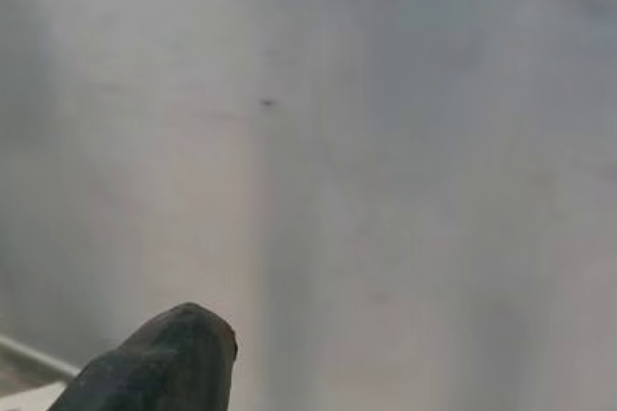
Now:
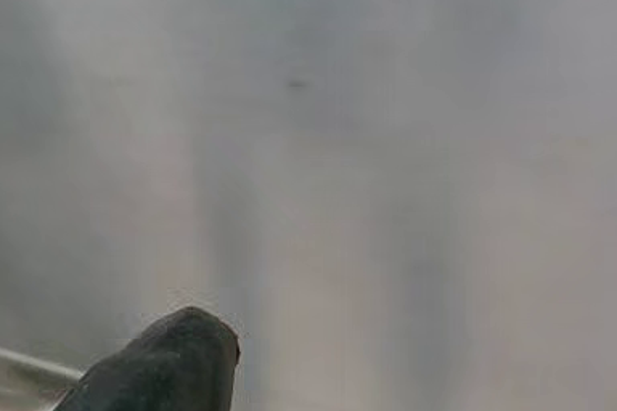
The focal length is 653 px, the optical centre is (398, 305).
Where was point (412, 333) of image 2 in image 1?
[370, 359]
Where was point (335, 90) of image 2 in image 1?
[309, 111]
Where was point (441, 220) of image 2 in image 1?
[403, 249]
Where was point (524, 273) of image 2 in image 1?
[482, 311]
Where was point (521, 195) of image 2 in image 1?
[483, 231]
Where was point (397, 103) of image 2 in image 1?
[368, 129]
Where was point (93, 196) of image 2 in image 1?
[80, 193]
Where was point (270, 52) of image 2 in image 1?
[251, 68]
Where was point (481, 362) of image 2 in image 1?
[436, 396]
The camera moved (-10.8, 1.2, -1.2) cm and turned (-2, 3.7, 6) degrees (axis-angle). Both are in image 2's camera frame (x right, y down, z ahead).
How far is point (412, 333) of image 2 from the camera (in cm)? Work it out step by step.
Match in image 1: (370, 359)
Lens distortion: small
With the camera's turn undone = (370, 359) rotated by (2, -3.7, -6) degrees = (332, 341)
Disparity in x = 332 - 412 = -80 px
Pixels from centre = 332 - 398 = -66 px
Depth = (focal length * move right - pixels from centre * move ahead) / disparity = (653 * (-10.8) - (-66) * (-1.2)) / (-80) = (-7052.4 - 79.2) / (-80) = -7131.6 / (-80) = 89.1 cm
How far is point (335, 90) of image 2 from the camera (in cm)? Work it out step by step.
Match in image 1: (309, 111)
Lens distortion: small
With the camera's turn undone = (309, 111) rotated by (2, -3.7, -6) degrees = (243, 96)
Disparity in x = 243 - 335 = -92 px
Pixels from centre = 243 - 398 = -155 px
Depth = (focal length * move right - pixels from centre * move ahead) / disparity = (653 * (-10.8) - (-155) * (-1.2)) / (-92) = (-7052.4 - 186) / (-92) = -7238.4 / (-92) = 78.7 cm
